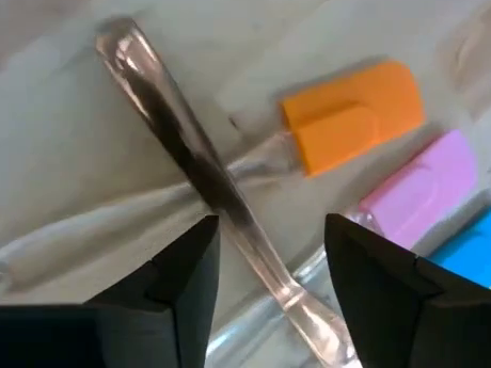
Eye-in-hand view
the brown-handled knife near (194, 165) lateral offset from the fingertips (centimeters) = 2.9 to the left
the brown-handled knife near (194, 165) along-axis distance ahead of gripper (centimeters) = 2.0
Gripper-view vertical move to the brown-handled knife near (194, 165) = up
